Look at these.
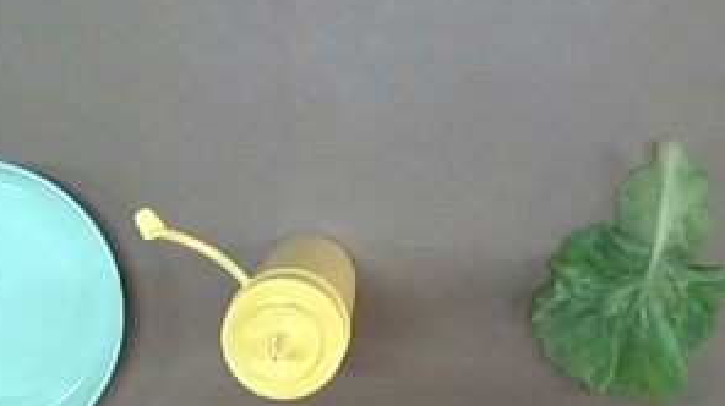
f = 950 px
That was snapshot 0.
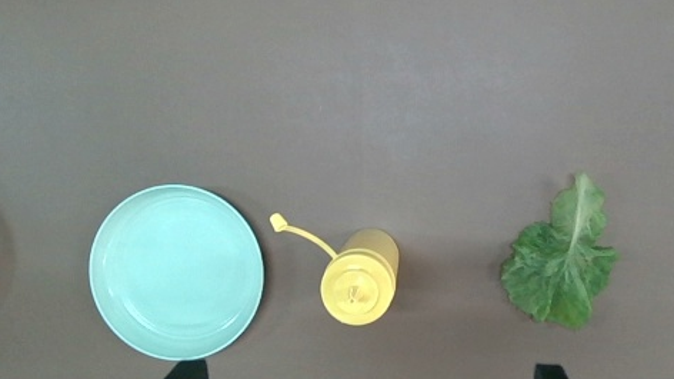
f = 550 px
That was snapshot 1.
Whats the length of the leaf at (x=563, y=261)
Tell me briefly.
The estimate for the length of the leaf at (x=563, y=261) is 0.160 m.
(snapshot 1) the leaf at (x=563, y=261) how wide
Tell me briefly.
The estimated width of the leaf at (x=563, y=261) is 0.104 m.
